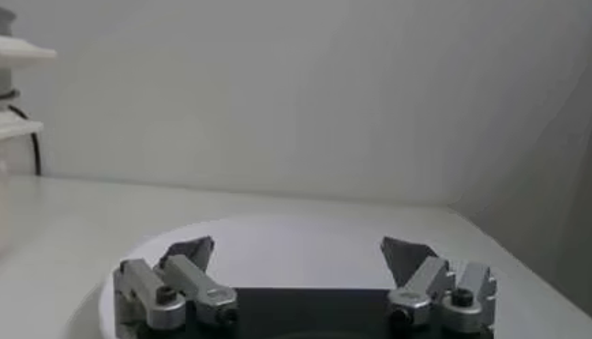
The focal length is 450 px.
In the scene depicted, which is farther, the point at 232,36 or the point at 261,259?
the point at 232,36

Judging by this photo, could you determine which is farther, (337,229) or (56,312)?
(337,229)

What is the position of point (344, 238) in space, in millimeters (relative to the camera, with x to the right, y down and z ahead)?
(51, 74, 489)

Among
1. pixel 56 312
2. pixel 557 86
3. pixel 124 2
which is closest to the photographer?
pixel 56 312

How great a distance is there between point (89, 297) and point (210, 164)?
13.00 inches

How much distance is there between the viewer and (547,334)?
1.250 feet

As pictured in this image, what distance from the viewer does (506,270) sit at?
0.500 meters

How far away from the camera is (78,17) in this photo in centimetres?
60.9

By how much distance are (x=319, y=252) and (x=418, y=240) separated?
0.158 meters

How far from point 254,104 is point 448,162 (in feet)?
1.007

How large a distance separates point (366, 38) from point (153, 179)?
378 millimetres

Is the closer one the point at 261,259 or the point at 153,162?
the point at 261,259

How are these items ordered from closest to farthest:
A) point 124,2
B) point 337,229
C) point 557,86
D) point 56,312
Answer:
1. point 56,312
2. point 337,229
3. point 124,2
4. point 557,86

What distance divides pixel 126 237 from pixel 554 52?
0.637 meters

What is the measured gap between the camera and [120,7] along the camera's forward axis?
0.608 meters

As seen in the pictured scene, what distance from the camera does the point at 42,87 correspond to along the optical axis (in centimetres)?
62.9

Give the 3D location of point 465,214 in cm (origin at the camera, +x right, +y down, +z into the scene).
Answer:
(26.4, 6.9, 71.4)

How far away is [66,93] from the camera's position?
0.632 m

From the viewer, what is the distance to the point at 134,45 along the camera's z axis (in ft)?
2.038

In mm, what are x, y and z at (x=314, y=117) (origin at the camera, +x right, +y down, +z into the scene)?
(26, -77, 660)

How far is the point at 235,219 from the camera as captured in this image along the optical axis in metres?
0.468

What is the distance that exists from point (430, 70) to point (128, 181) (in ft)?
1.571

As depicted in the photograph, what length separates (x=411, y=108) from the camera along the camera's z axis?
2.179ft
